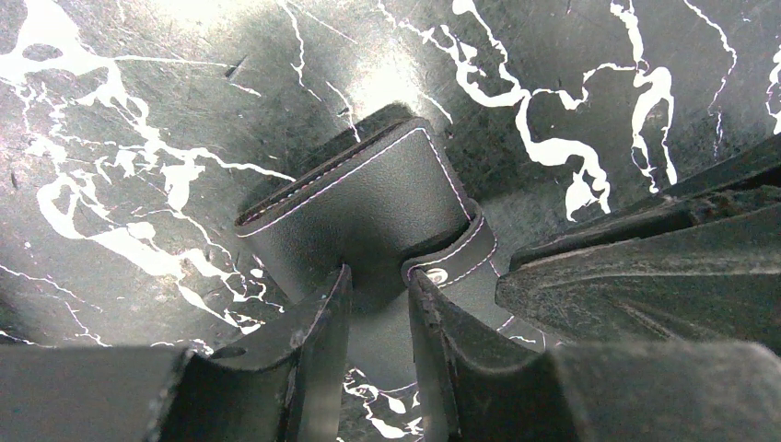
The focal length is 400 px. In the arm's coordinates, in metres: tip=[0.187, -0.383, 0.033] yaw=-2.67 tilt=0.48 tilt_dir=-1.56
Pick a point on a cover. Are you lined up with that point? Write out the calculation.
Cover: at (359, 203)
Going straight down, the gripper lands at: (375, 267)
Gap right in the picture: about -0.006 m
Gap up in the picture: about 0.028 m
Picture right, in the arm's axes = (cos(yaw), sin(yaw)) = (cos(-2.67), sin(-2.67)) = (-0.891, -0.454)
Picture up, in the arm's axes = (-sin(yaw), cos(yaw)) = (0.454, -0.891)
Move = gap right * picture right + gap up * picture up = -0.006 * (-0.891, -0.454) + 0.028 * (0.454, -0.891) = (0.018, -0.022) m
New position = tip + move = (0.187, -0.383) + (0.018, -0.022) = (0.205, -0.405) m
Distance to move = sqrt(0.018^2 + (-0.022)^2) = 0.028 m
Lined up (within 0.02 m)? 0.028 >= 0.02, so no
